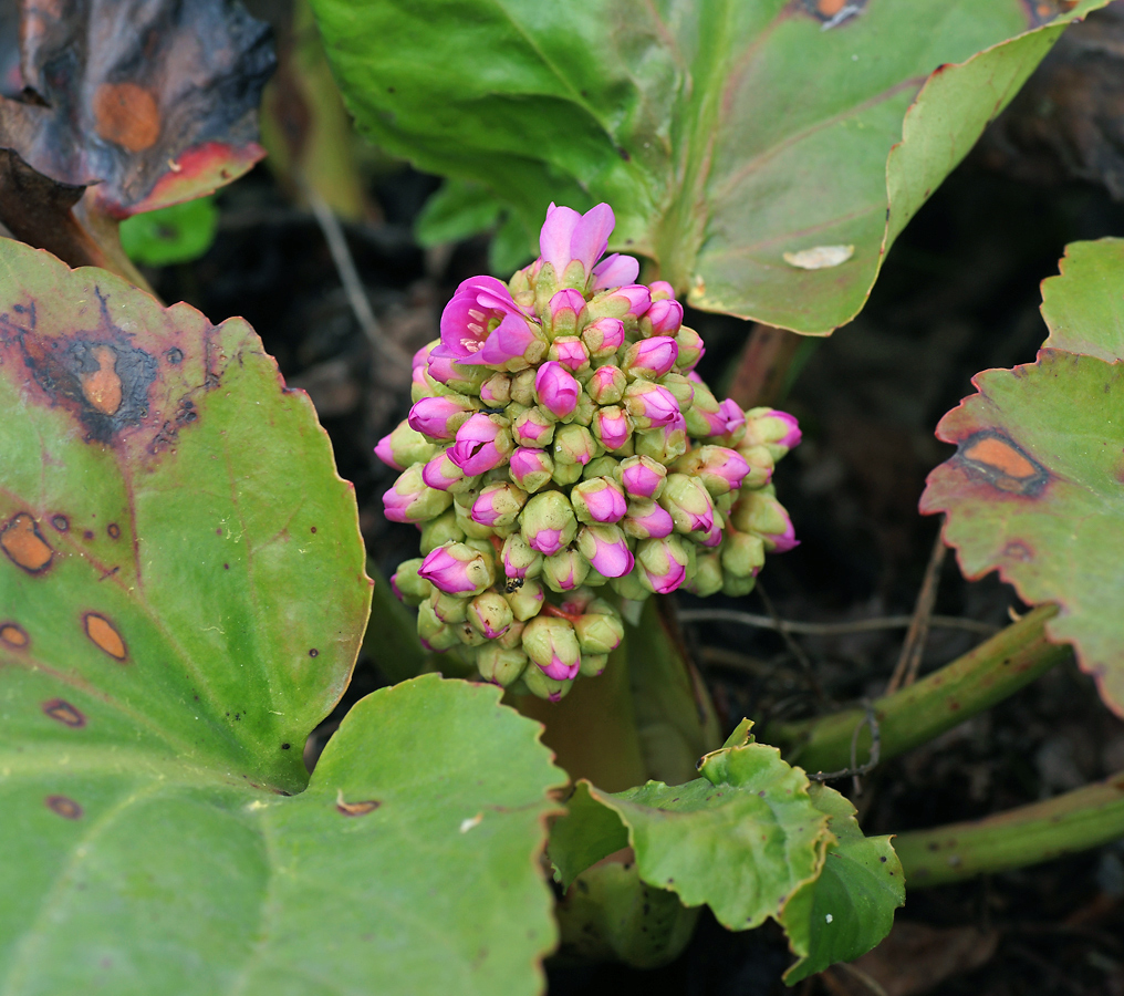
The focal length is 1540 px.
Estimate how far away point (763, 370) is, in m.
0.325
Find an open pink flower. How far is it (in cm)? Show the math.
Pixel: (484, 325)
Endpoints: (440, 322), (533, 332)
Span in pixels = √((533 - 440)² + (332 - 322)²) = 94 px
Real span ≈ 1.4 cm
Distance = focal length × real span / span in pixels = 1540 × 1.4 / 94 = 22.9 cm
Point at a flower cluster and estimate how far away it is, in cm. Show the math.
Pixel: (571, 464)
Endpoints: (531, 690), (609, 207)
Span in pixels = √((609 - 531)² + (690 - 207)²) = 489 px
Real span ≈ 7.4 cm
Distance = focal length × real span / span in pixels = 1540 × 7.4 / 489 = 23.3 cm
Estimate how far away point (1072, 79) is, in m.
0.347
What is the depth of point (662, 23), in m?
0.301
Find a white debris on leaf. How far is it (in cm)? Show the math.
Pixel: (820, 257)
Endpoints: (784, 261), (853, 252)
Span in pixels = √((853 - 784)² + (261 - 252)²) = 70 px
Real span ≈ 1.3 cm
Distance = focal length × real span / span in pixels = 1540 × 1.3 / 70 = 28.6 cm
